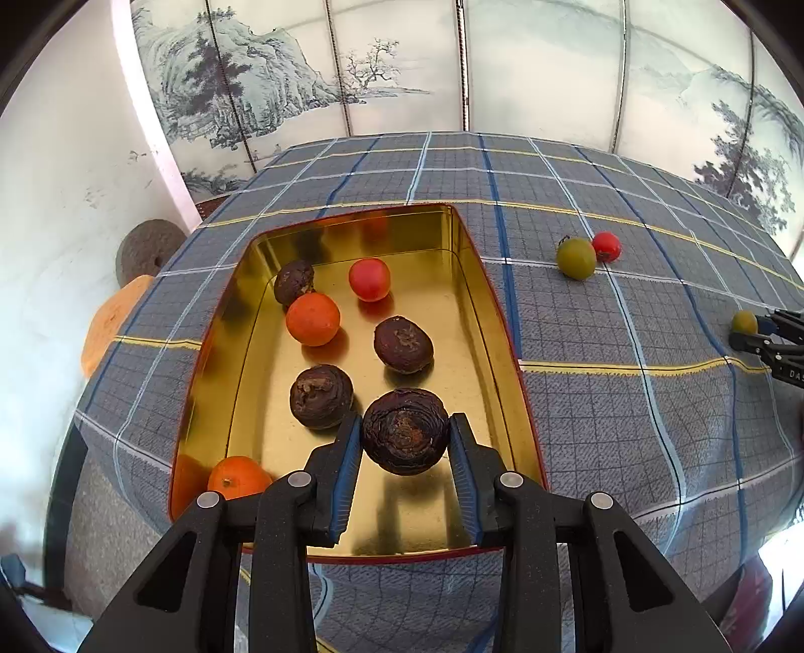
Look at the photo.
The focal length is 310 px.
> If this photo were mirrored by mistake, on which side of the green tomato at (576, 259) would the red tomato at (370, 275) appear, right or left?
Right
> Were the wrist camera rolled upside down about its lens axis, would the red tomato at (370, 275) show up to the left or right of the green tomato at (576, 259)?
Right
